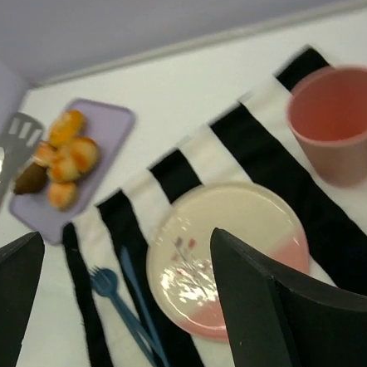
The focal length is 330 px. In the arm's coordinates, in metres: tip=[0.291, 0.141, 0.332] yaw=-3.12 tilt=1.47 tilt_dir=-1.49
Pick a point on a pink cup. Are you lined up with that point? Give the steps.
Pink cup: pixel (341, 120)
Going straight down, the gripper lands at: (275, 335)
Gap right in the picture ≈ 0.131 m
Gap up in the picture ≈ 0.195 m
Picture right, in the arm's axes = (cos(yaw), sin(yaw)) = (cos(-3.12), sin(-3.12)) = (-1.000, -0.022)
Picture up, in the arm's axes = (-sin(yaw), cos(yaw)) = (0.022, -1.000)
Move = gap right × picture right + gap up × picture up = 0.131 × (-1.000, -0.022) + 0.195 × (0.022, -1.000) = (-0.127, -0.198) m
Goal = tip + move = (0.291, 0.141) + (-0.127, -0.198) = (0.164, -0.057) m
Distance to move = √((-0.127)² + (-0.198)²) = 0.235 m
Lined up (within 0.02 m)? 0.235 ≥ 0.02, so no
